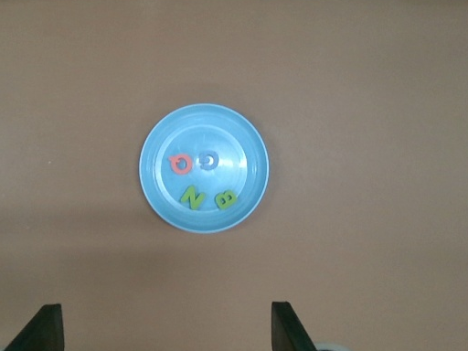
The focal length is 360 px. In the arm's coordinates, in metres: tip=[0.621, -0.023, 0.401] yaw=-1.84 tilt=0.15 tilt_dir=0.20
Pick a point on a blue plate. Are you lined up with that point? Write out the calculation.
Blue plate: at (204, 167)
Where the gripper would land: (198, 222)
Offset right in the image ≈ 0.010 m
Offset up in the image ≈ 0.085 m
Image right, in the arm's axes = (cos(yaw), sin(yaw)) = (cos(-1.84), sin(-1.84)) = (-0.266, -0.964)
Image up, in the arm's axes = (-sin(yaw), cos(yaw)) = (0.964, -0.266)
Move = offset right × image right + offset up × image up = 0.010 × (-0.266, -0.964) + 0.085 × (0.964, -0.266) = (0.079, -0.032) m
Goal = tip + move = (0.621, -0.023) + (0.079, -0.032) = (0.700, -0.055) m
Length of the move = √(0.079² + (-0.032)²) = 0.085 m
Lined up (within 0.02 m)? 0.085 ≥ 0.02, so no
